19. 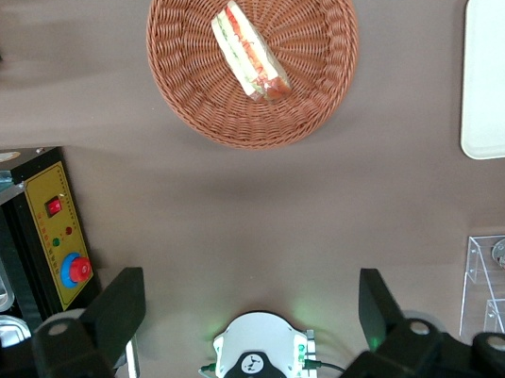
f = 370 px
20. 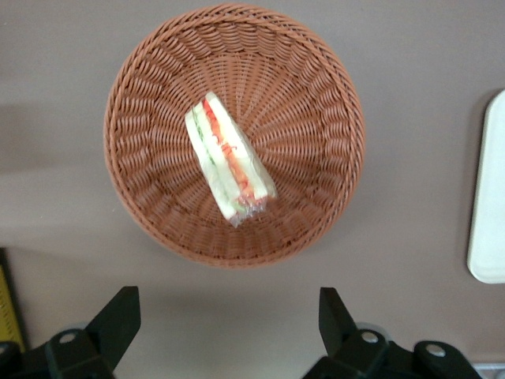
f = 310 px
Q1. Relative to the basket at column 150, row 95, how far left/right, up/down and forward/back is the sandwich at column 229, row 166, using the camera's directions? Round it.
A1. 10cm right; 9cm down; 6cm back

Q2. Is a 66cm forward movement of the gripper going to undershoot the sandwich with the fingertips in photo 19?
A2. nope

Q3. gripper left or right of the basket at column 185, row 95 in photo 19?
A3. right

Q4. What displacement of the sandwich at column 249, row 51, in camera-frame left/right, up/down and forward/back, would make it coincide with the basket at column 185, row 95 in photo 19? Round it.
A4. 10cm left; 4cm down; 9cm forward

